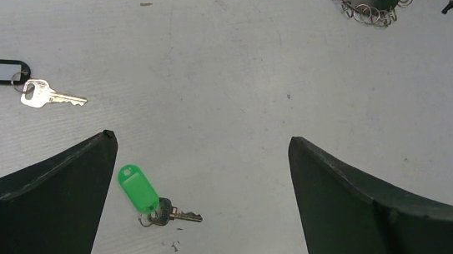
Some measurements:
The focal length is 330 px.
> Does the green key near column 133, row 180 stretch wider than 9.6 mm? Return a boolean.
true
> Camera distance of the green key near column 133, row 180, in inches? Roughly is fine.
Close to 12 in.
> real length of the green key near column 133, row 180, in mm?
I'd say 48 mm.
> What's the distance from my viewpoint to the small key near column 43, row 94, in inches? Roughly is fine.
About 11 in from the camera.
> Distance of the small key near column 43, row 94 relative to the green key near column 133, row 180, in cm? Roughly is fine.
Somewhere around 11 cm.
